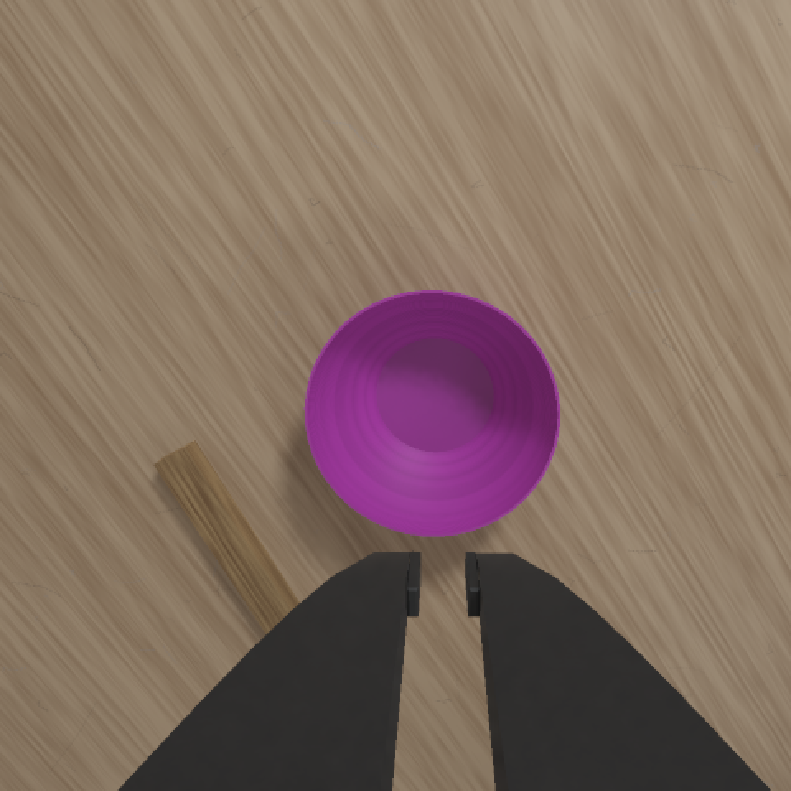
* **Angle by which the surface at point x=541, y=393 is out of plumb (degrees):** 28
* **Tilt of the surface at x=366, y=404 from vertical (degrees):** 41
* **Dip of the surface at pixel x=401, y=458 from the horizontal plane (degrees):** 50
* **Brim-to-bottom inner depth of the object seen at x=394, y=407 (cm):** 3.5
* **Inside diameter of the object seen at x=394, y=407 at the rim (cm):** 9.5
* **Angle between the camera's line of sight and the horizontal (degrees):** 75
